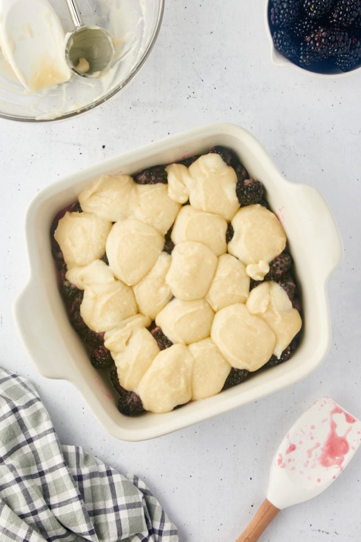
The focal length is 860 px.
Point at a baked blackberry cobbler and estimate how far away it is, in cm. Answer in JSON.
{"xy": [177, 280], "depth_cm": 78.0}
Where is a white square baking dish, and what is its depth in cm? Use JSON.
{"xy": [70, 349], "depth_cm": 78.0}
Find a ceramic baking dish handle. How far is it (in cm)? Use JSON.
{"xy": [37, 331], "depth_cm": 75.9}
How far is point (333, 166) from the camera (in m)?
0.861
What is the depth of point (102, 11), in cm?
83.4
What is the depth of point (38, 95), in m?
0.834
